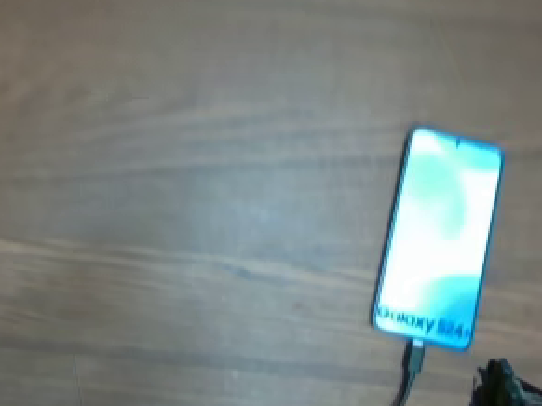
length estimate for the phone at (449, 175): 15.7 centimetres
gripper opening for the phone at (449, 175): 7.5 centimetres
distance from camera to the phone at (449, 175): 46.4 centimetres
